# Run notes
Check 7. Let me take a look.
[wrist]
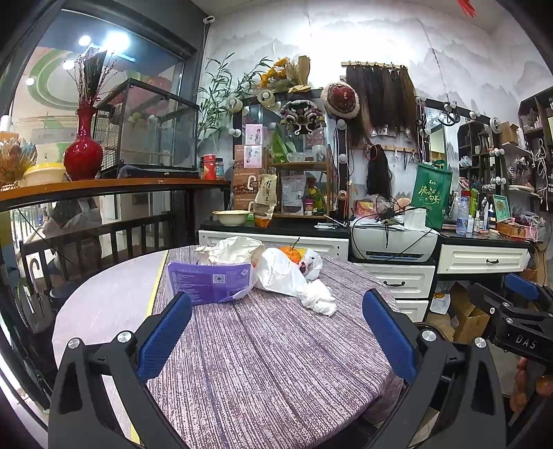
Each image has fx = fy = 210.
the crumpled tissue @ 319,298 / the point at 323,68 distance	150.7 cm.
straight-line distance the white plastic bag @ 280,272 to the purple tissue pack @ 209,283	14.5 cm.
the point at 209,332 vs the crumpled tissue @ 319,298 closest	The point at 209,332.
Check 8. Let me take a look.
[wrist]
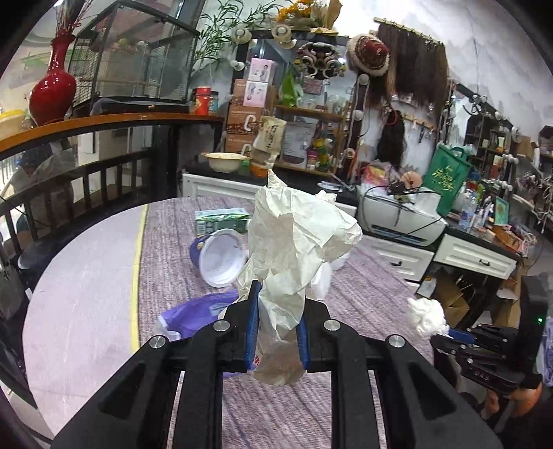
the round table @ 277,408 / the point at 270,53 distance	141.6 cm.
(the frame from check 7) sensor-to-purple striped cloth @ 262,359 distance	24.2 cm.
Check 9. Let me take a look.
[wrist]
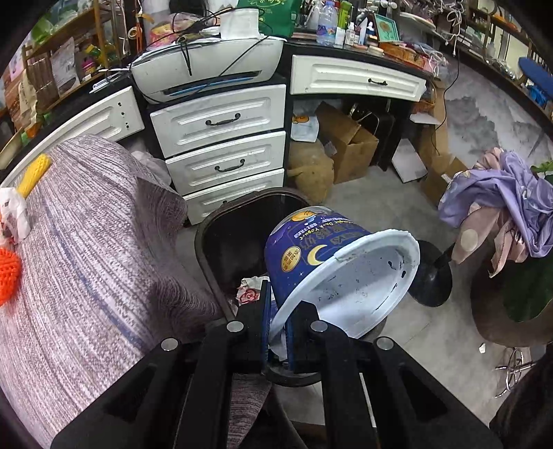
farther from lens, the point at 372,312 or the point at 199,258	The point at 199,258.
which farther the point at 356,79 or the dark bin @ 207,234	The point at 356,79.
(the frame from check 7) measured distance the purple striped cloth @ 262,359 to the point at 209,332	10.2 cm.
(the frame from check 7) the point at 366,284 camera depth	46.6 cm.
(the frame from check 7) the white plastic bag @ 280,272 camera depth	42.6 cm.
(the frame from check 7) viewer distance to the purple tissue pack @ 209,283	35.6 cm.
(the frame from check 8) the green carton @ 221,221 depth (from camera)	45.8 cm.
